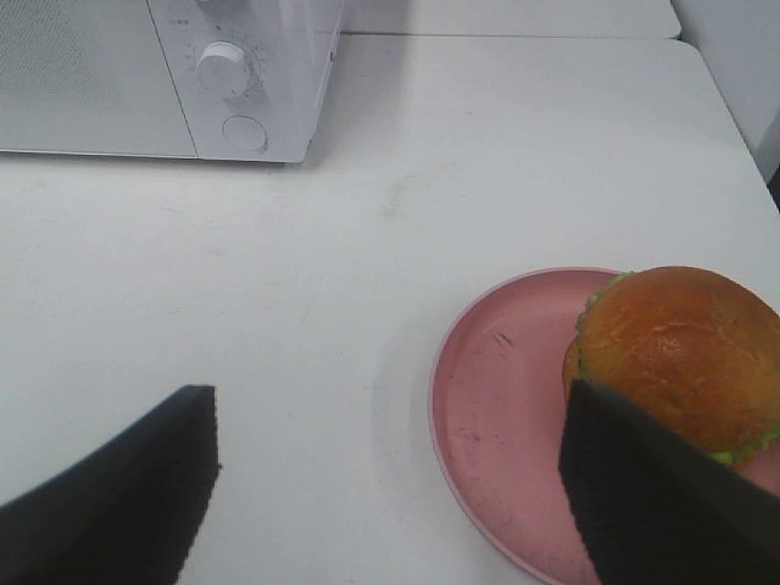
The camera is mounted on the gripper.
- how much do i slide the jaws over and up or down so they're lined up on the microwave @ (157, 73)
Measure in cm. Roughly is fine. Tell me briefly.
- 17 centimeters left and 4 centimeters up, then it's aligned.
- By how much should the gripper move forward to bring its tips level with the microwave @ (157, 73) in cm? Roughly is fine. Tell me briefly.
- Close to 39 centimeters.
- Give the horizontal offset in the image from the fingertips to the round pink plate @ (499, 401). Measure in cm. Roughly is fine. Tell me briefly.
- Should be 7 centimeters right.
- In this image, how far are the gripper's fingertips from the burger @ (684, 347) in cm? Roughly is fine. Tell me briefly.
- 22 centimeters.
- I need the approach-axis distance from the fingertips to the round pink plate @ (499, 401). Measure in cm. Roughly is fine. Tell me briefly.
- 23 centimeters in the pointing direction.
